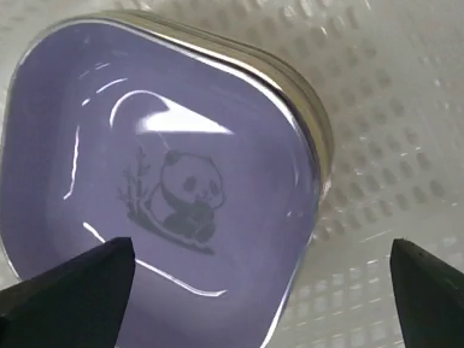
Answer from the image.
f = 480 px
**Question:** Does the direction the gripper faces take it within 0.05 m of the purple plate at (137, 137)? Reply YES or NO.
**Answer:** NO.

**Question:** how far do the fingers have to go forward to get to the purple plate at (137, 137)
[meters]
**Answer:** About 0.080 m.

